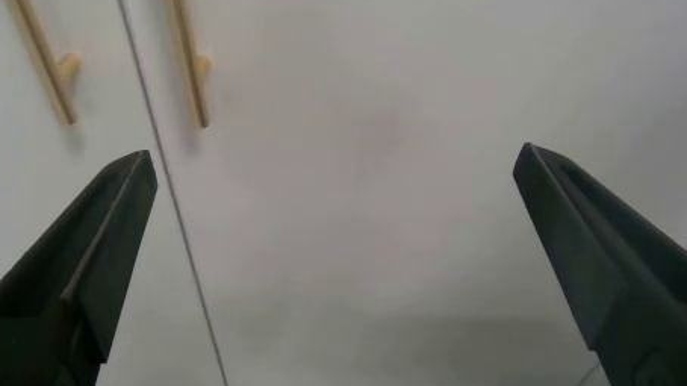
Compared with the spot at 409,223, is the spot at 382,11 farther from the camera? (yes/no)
no
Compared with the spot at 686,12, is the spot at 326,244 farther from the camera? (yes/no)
yes
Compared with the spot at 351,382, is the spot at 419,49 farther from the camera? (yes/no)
no
